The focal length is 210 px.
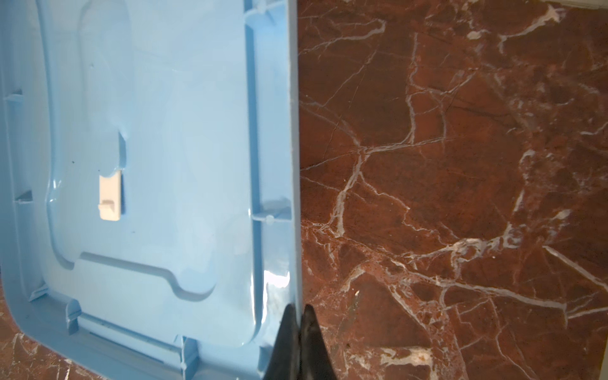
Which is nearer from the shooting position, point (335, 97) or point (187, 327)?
point (187, 327)

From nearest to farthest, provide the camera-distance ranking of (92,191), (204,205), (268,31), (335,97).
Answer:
(268,31) → (204,205) → (92,191) → (335,97)

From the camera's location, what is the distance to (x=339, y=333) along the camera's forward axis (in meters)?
0.21

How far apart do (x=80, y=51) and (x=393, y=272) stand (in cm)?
30.0

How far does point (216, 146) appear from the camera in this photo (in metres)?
0.11

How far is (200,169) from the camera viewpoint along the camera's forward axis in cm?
11.8

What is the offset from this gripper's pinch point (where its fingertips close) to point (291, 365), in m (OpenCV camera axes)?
(0.000, -0.003, -0.032)

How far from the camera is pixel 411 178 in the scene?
0.20 meters

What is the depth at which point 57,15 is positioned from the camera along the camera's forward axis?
0.15 metres

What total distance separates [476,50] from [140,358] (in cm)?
35.2

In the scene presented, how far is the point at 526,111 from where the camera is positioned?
0.653ft

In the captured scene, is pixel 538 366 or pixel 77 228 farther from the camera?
pixel 538 366

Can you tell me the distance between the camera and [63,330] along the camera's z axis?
15.6 cm

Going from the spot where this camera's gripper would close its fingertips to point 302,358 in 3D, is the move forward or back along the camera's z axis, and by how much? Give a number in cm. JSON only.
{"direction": "back", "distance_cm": 2.5}

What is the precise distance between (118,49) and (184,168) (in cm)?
8.7

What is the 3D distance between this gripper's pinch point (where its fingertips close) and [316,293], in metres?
0.13

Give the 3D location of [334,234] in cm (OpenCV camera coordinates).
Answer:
(3.8, 3.9, 20.9)

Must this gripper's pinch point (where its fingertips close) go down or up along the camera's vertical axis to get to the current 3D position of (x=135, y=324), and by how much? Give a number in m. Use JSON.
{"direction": "down", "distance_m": 0.032}

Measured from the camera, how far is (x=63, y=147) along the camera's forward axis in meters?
0.16

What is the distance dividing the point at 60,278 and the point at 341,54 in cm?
29.5

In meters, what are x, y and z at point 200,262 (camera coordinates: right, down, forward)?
(-0.055, 0.038, 0.123)

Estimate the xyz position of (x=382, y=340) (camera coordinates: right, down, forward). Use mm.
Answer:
(86, 139, 213)

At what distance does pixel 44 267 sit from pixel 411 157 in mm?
327

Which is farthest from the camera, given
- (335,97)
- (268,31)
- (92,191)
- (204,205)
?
(335,97)

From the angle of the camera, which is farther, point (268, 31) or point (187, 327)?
point (187, 327)

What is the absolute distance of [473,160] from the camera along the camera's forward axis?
20.3 cm
